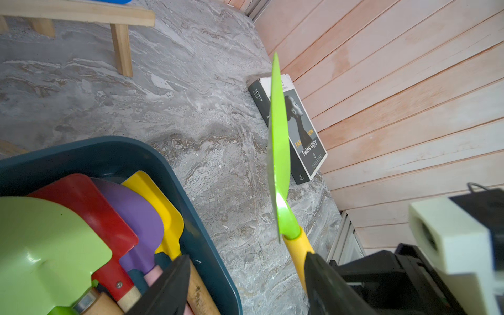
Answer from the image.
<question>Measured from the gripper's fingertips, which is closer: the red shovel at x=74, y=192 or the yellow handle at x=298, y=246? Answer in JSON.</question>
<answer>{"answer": "yellow handle"}</answer>
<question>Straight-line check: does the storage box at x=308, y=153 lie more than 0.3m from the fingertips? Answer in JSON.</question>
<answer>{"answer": true}</answer>
